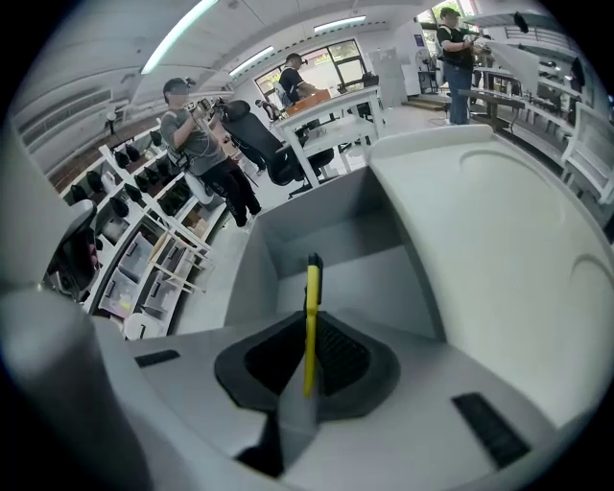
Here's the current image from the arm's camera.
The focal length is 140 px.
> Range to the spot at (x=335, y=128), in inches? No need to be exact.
approximately 33 inches
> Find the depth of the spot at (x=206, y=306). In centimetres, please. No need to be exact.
approximately 114 centimetres
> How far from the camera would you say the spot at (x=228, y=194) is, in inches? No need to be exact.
approximately 46 inches
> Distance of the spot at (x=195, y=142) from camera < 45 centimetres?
no
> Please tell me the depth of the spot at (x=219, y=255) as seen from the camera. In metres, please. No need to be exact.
approximately 1.58 metres
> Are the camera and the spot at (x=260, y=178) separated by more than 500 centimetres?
no
